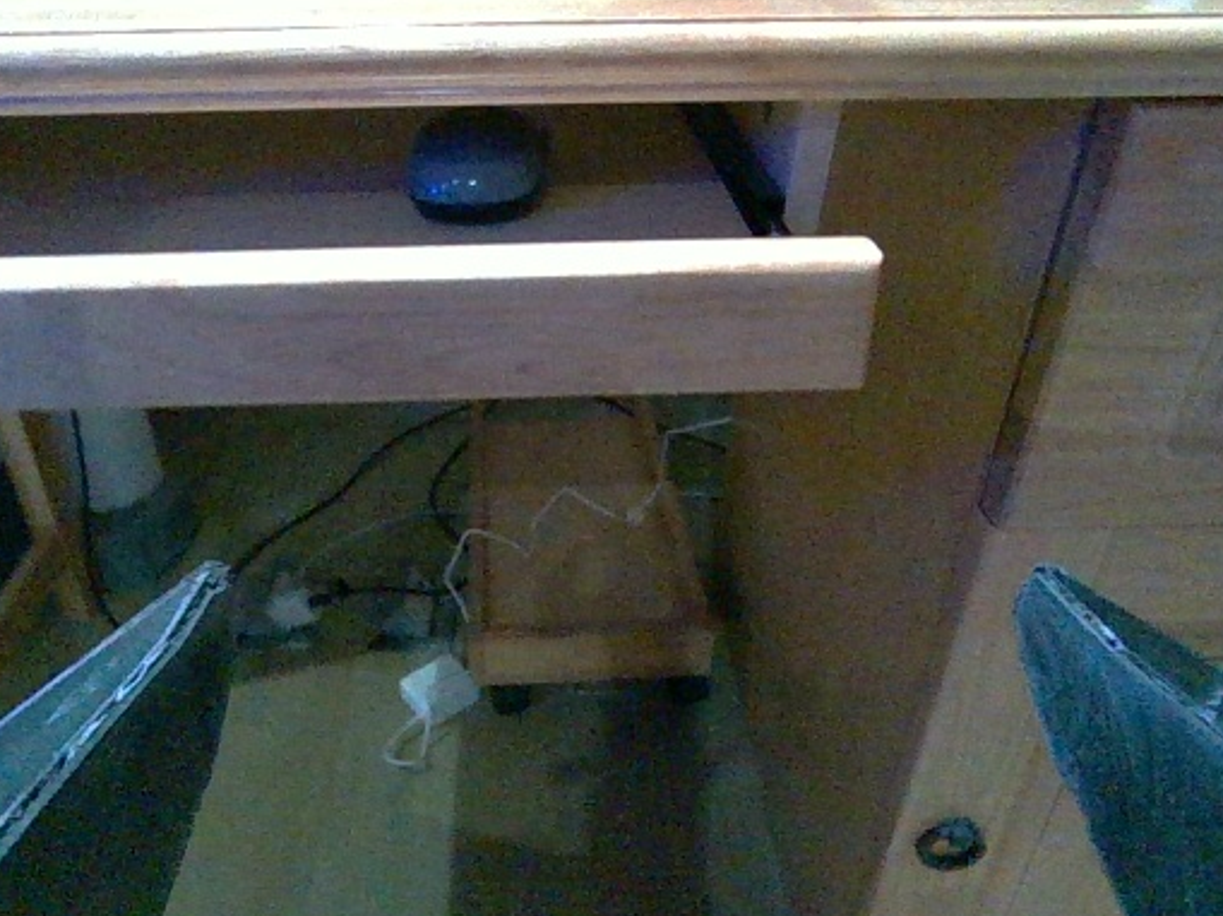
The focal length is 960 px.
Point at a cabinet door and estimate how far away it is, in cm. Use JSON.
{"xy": [1185, 280], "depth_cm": 36.8}
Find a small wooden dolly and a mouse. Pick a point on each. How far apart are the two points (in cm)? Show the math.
Small wooden dolly: at (577, 546), depth ~ 109.7 cm
Mouse: at (474, 164), depth ~ 33.0 cm
Difference in the image plane ~ 26.8 cm
Depth difference = 109.7 - 33.0 = 76.7 cm
Total distance = sqrt(difference in the image plane**2 + depth difference**2) = sqrt(26.8**2 + 76.7**2) = 81.2 cm
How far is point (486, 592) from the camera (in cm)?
104.2
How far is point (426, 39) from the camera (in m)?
0.315
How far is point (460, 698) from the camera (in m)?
1.040
